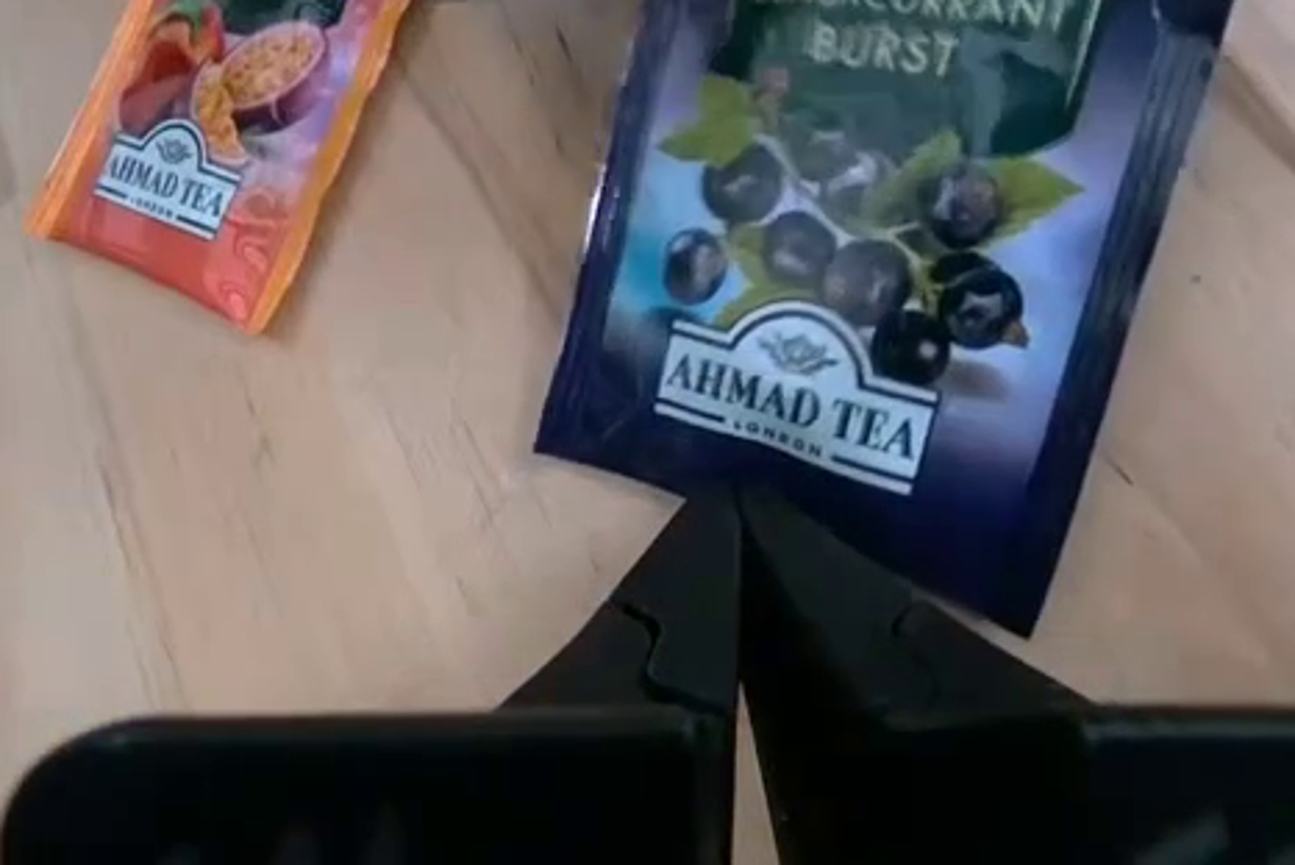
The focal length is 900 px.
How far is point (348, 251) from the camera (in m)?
0.132
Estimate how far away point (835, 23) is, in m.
0.101
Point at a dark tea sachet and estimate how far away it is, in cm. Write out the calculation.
Location: (926, 48)
Endpoints: (622, 97), (1147, 263)
Apparent span = √((1147 - 622)² + (263 - 97)²) = 551 px
Real span ≈ 6.2 cm
Depth = focal length · real span / apparent span = 900 · 6.2 / 551 = 10.1 cm
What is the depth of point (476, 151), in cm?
12.7
